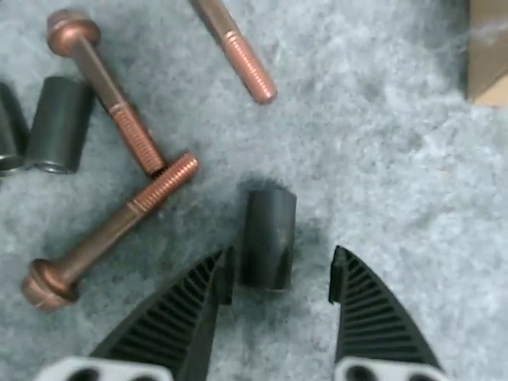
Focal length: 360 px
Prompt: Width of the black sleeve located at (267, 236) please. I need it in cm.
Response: About 1.9 centimetres across.

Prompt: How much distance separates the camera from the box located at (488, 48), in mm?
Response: Roughly 128 millimetres from the viewpoint.

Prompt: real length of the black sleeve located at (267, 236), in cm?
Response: It's 4.0 centimetres long.

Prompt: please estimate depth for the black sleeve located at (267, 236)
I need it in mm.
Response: It's 121 millimetres away.

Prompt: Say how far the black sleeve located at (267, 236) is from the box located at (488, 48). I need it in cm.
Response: Roughly 10.3 centimetres.

